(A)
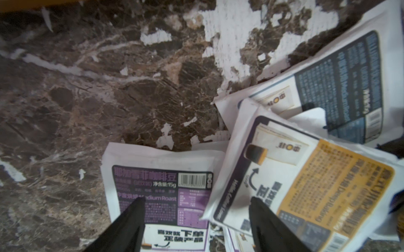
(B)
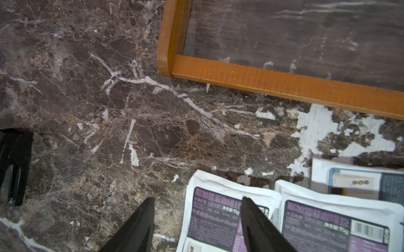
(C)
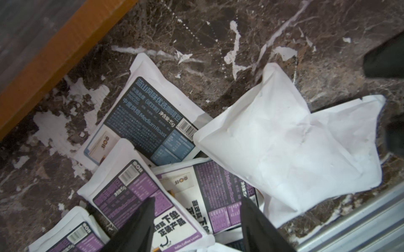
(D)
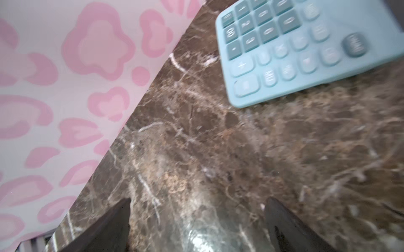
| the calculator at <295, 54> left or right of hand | right |
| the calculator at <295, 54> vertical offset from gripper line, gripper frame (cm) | up 8.4 |
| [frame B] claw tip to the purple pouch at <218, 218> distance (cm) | 7.8 |
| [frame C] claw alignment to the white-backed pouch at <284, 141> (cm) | right 7.8 and up 1.9 |
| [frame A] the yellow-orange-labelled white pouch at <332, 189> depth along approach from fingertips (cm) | 0.7 |
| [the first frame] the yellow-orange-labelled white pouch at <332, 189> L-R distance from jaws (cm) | right 9.5 |
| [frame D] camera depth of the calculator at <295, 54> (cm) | 11.7 |
